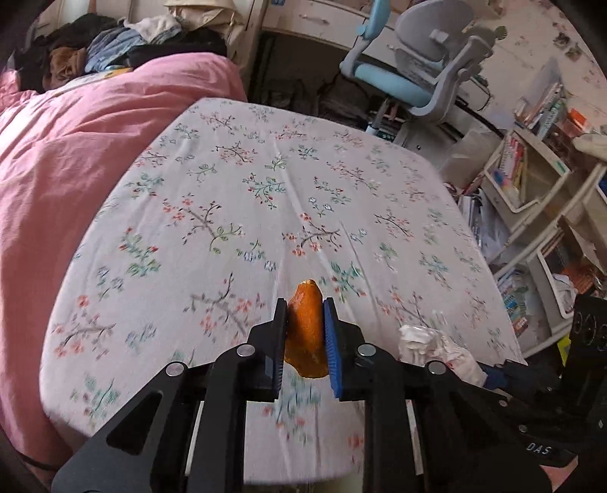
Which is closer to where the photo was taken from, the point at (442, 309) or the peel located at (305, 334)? peel located at (305, 334)
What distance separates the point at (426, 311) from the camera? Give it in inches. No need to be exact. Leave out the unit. 8
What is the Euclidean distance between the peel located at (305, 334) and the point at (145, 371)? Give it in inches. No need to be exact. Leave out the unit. 4
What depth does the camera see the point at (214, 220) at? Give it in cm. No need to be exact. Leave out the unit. 19
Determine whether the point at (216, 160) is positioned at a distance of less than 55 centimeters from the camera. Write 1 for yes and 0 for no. 1
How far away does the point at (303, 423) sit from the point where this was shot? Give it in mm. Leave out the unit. 115
